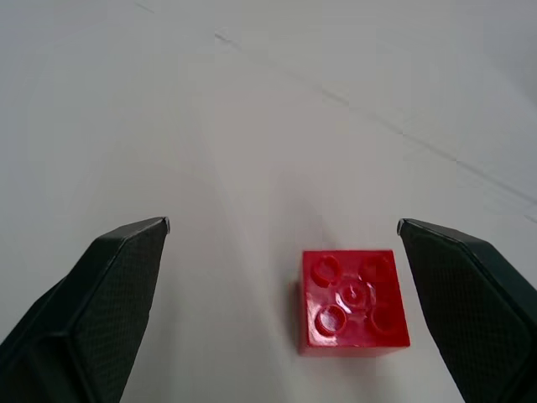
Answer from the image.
the small red studded plastic brick at <354, 302> camera depth - 11 centimetres
the small red studded plastic brick at <354, 302> span across - 3 centimetres
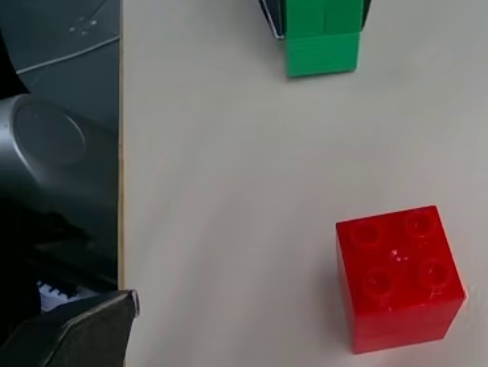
the red cube at <398, 277> camera depth - 14 centimetres
the red cube at <398, 277> span across - 3 centimetres
